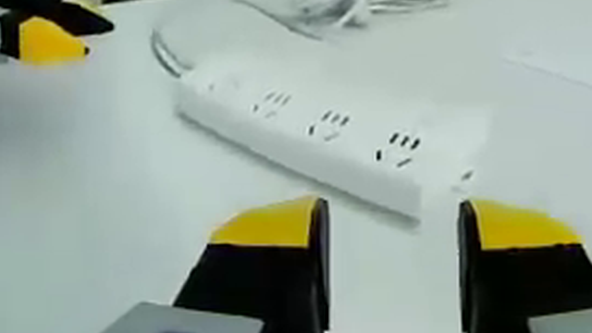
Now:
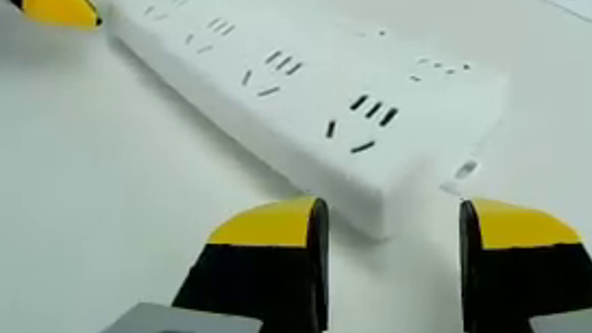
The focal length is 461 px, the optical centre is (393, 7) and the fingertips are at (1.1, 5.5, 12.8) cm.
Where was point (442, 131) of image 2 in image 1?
[438, 158]
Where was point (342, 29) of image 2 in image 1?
[346, 94]
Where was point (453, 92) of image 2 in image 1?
[453, 131]
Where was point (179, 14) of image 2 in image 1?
[237, 88]
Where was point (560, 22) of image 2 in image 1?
[525, 77]
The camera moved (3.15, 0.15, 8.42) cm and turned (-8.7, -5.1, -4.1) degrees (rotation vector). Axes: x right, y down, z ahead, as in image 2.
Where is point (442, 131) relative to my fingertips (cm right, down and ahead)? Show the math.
In image 1: (438, 158)
Lens distortion: too large to triangulate
Depth ≈ 15.1 cm
Right of the camera ≈ 1.7 cm
Down from the camera ≈ 4.2 cm
From the fingertips = (right, down, depth) - fingertips = (1.7, 4.2, 15.1) - (1.1, 5.5, 12.8) = (0.6, -1.3, 2.3) cm
Between the fingers? no
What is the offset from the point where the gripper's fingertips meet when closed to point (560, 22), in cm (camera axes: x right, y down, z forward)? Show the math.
In image 1: (525, 77)
Lens distortion: small
Corrected for the turn = (525, 77) rotated by (8.7, 5.1, 4.1) degrees = (566, 18)
Parallax in x = 566 - 560 = 6 px, too small to triangulate
Depth ≈ 30.3 cm
Right of the camera ≈ 11.5 cm
Down from the camera ≈ 1.1 cm
From the fingertips = (right, down, depth) - fingertips = (11.5, 1.1, 30.3) - (1.1, 5.5, 12.8) = (10.4, -4.4, 17.5) cm
Between the fingers? no
